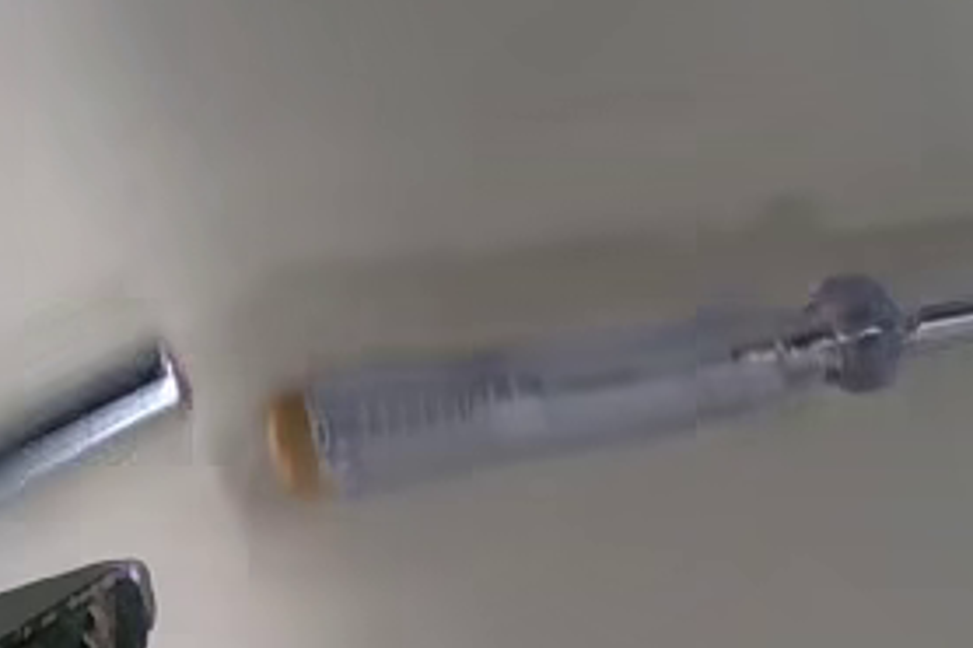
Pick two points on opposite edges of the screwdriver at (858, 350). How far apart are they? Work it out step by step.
Actual span ≈ 1.3 cm
Endpoints: (844, 277), (866, 390)
Apparent span = sqrt((866 - 844)^2 + (390 - 277)^2) = 115 px
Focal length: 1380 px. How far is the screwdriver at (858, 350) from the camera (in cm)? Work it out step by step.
Distance = focal length * actual span / apparent span = 1380 * 1.3 / 115 = 15.6 cm
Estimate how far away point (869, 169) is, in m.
0.154
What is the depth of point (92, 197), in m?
0.151
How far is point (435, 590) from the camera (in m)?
0.148
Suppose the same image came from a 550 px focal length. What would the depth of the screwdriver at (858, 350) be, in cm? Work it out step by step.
Distance = focal length * actual span / apparent span = 550 * 1.3 / 115 = 6.2 cm
